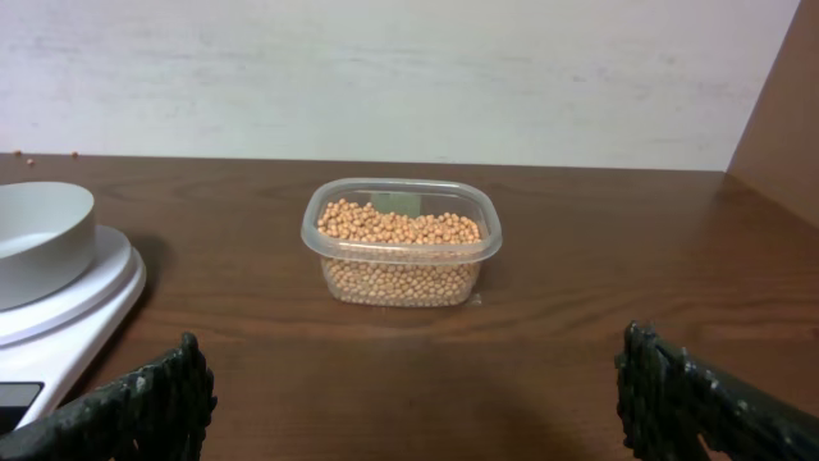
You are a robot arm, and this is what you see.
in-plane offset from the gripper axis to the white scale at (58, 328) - 239 mm to the left, 109 mm down
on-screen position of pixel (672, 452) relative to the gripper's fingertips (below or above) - Below
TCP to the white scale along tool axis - 155 mm
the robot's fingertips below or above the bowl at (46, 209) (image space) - Below
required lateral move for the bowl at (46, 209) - Left
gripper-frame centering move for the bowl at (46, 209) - 293 mm to the left, 53 mm down
